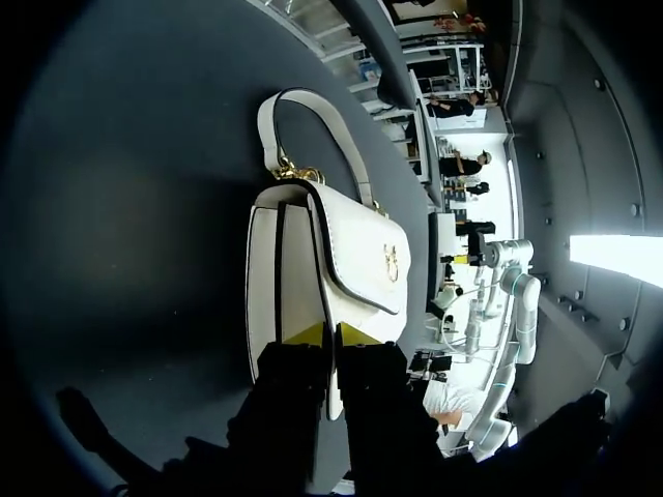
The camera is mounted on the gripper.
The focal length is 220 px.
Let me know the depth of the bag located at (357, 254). Roughly 129 millimetres.
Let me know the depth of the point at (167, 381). Roughly 77 millimetres.
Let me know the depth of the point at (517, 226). Roughly 3414 millimetres.
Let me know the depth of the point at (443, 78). Roughly 2531 millimetres.
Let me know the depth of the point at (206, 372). Roughly 100 millimetres.
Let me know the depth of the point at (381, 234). Roughly 171 millimetres.
